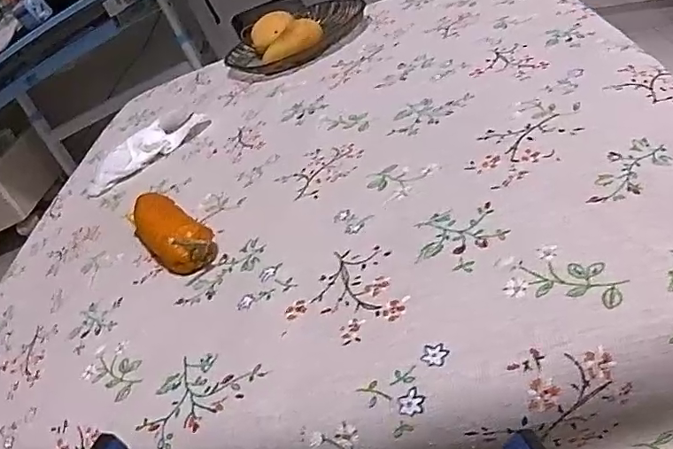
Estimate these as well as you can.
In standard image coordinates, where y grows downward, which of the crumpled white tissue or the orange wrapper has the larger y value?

The orange wrapper

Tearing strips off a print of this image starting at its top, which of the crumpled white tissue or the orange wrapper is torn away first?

The crumpled white tissue

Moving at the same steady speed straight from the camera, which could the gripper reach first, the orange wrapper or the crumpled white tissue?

The orange wrapper

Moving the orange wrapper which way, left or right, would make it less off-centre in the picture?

Right

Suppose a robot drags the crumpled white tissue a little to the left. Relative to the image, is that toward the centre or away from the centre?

Away from the centre

